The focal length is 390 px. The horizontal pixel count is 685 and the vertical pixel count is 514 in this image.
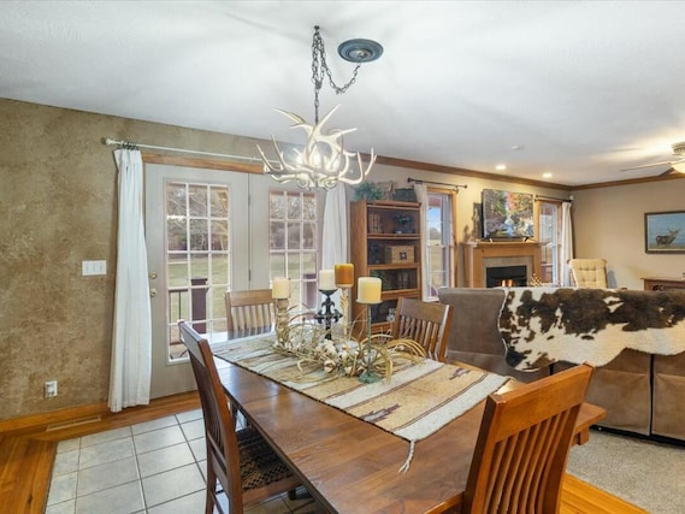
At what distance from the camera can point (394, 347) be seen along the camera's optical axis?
6.06 feet

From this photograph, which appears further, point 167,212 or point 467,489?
point 167,212

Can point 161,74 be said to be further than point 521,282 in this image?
No

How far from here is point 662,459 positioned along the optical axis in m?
2.28

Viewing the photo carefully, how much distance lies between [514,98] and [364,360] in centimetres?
244

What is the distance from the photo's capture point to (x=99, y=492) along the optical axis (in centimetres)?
220

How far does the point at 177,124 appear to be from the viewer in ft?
11.7

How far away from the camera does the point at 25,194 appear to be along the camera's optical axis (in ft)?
9.87

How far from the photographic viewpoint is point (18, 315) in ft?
9.80

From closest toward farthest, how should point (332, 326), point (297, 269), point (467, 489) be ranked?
point (467, 489), point (332, 326), point (297, 269)

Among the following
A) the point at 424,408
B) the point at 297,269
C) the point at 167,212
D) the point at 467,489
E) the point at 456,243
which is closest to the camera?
the point at 467,489

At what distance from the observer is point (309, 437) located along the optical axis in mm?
1173

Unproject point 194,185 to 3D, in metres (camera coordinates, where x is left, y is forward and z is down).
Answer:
(1.36, 3.68, -0.66)

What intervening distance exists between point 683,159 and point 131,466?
6237 millimetres

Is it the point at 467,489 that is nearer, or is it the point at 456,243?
the point at 467,489

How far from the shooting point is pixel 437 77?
8.50ft

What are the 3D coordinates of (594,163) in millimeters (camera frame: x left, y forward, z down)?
(-3518, 5332, -1312)

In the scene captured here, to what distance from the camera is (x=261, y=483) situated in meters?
1.47

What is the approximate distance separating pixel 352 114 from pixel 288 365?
91.1 inches

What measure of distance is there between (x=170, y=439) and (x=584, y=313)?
2.96m

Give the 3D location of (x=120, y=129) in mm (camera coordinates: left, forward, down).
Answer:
(1849, 3357, -1069)

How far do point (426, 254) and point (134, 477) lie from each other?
155 inches

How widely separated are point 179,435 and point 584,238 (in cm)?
749
